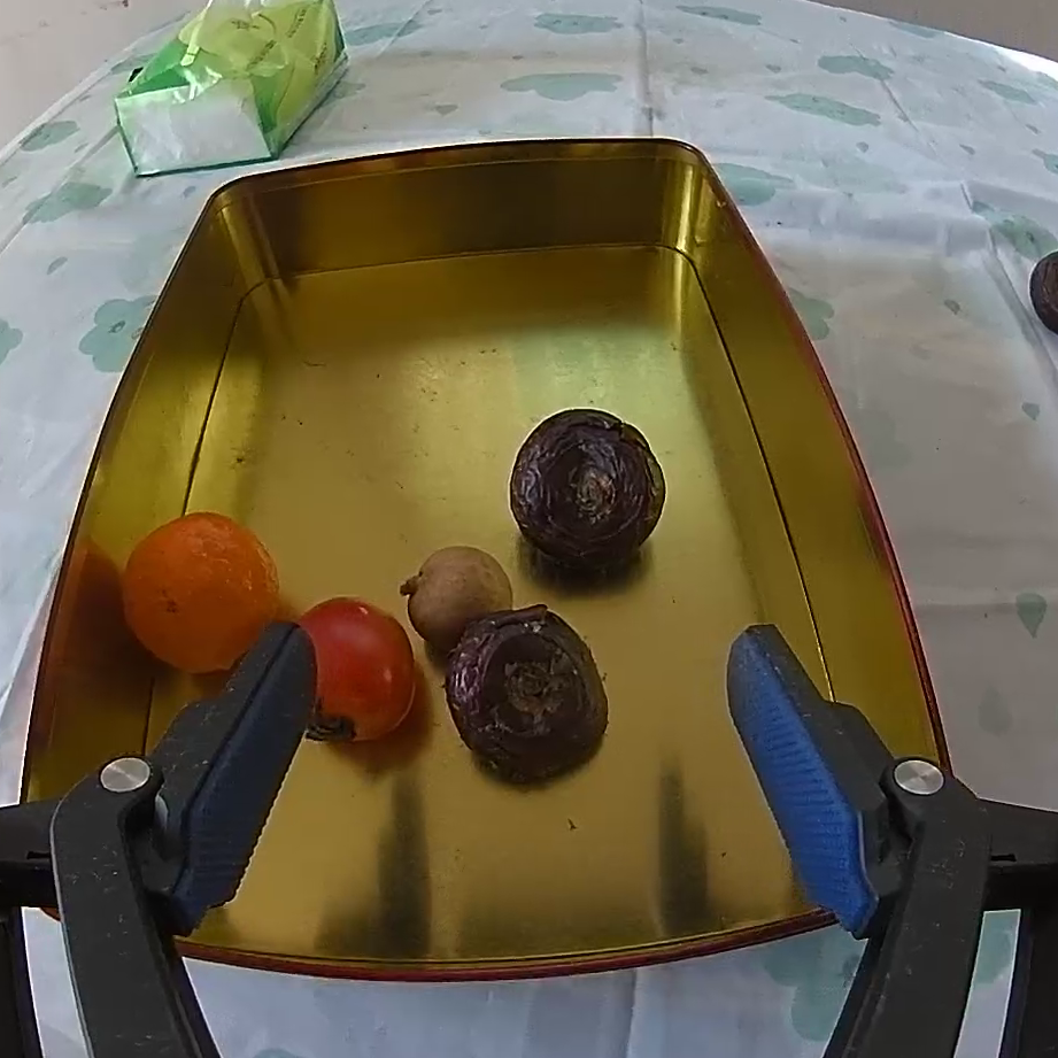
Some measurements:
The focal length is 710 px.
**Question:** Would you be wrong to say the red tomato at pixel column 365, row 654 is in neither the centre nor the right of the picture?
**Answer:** no

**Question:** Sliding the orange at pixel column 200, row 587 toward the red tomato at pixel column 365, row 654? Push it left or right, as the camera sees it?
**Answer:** right

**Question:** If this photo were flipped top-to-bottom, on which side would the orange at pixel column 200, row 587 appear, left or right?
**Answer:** left

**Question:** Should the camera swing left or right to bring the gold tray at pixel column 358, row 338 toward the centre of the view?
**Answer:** left

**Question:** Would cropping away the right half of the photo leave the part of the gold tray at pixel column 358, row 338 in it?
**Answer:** yes

